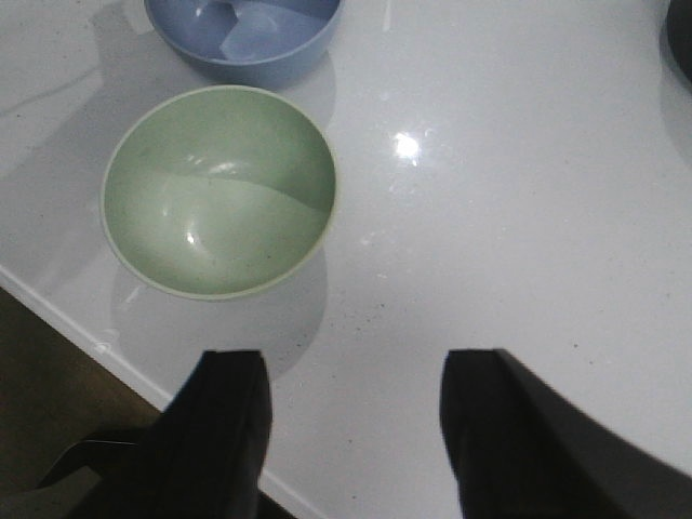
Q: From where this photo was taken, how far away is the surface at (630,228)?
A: 35.6 cm
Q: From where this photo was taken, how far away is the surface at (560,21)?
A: 42.1 cm
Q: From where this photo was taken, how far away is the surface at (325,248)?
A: 35.1 cm
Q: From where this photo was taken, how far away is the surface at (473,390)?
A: 9.8 cm
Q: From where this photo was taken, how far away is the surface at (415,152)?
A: 37.8 cm
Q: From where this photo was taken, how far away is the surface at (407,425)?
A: 31.2 cm
